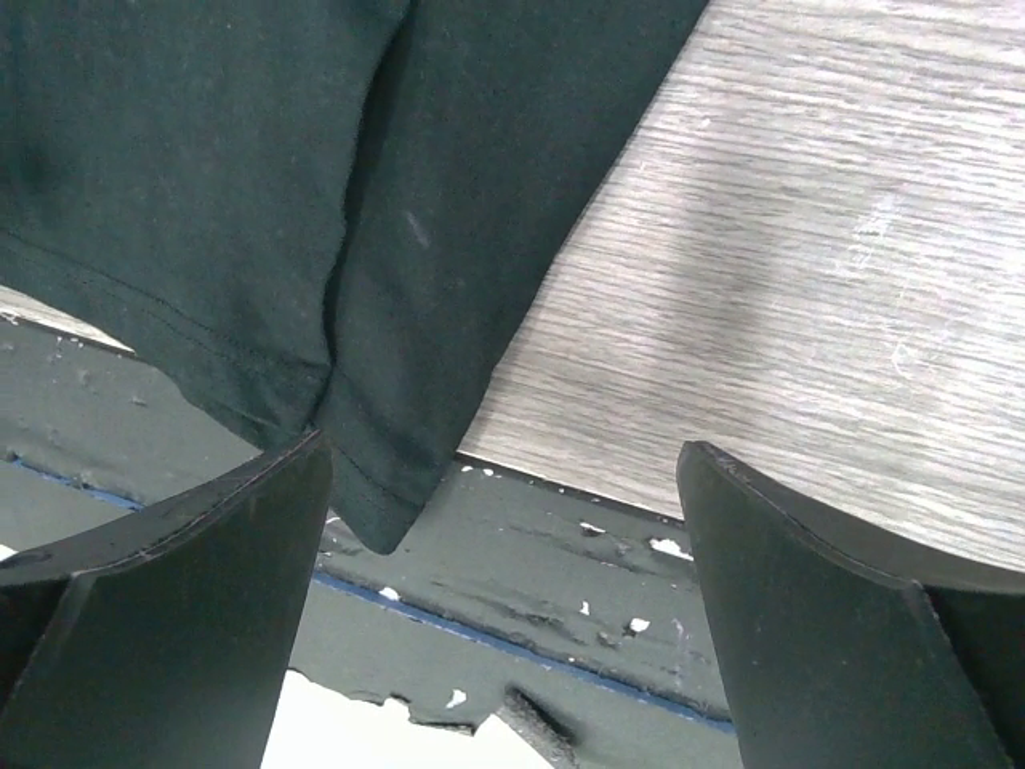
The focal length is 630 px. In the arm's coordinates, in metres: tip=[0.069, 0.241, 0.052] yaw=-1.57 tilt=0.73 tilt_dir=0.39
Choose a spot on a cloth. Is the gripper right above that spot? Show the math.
Cloth: at (314, 204)
Where the gripper would land: (549, 417)
Gap right in the picture ≈ -0.068 m
Gap up in the picture ≈ 0.061 m
Picture right, in the arm's axes = (cos(yaw), sin(yaw)) = (cos(-1.57), sin(-1.57)) = (0.001, -1.000)
Picture up, in the arm's axes = (-sin(yaw), cos(yaw)) = (1.000, 0.001)
Move = gap right × picture right + gap up × picture up = -0.068 × (0.001, -1.000) + 0.061 × (1.000, 0.001) = (0.061, 0.068) m
Goal = tip + move = (0.069, 0.241) + (0.061, 0.068) = (0.130, 0.309) m
Length of the move = √(0.061² + 0.068²) = 0.091 m
Lined up (within 0.02 m)? 0.091 ≥ 0.02, so no
